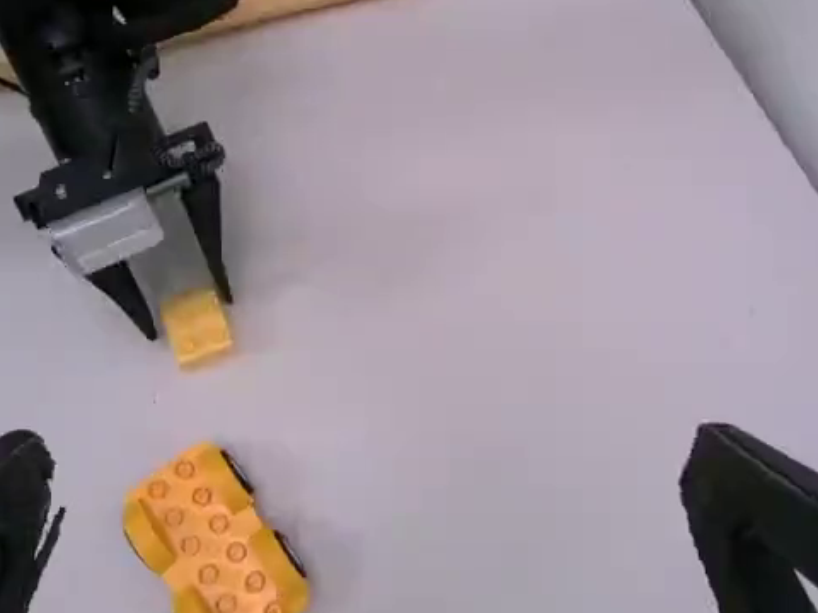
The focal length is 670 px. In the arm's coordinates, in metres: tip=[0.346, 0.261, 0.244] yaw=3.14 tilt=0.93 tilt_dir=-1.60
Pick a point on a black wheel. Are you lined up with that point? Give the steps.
Black wheel: at (293, 561)
Where the gripper would land, going straight down: (354, 538)
Offset right in the image ≈ -0.029 m
Offset up in the image ≈ -0.010 m
Image right, in the arm's axes = (cos(yaw), sin(yaw)) = (cos(3.14), sin(3.14)) = (-1.000, 0.002)
Image up, in the arm's axes = (-sin(yaw), cos(yaw)) = (-0.002, -1.000)
Move = offset right × image right + offset up × image up = -0.029 × (-1.000, 0.002) + (-0.010) × (-0.002, -1.000) = (0.029, 0.010) m
Target = tip + move = (0.346, 0.261) + (0.029, 0.010) = (0.375, 0.271) m
Distance to move = √(0.029² + 0.010²) = 0.031 m
Lined up (within 0.02 m)? 0.031 ≥ 0.02, so no
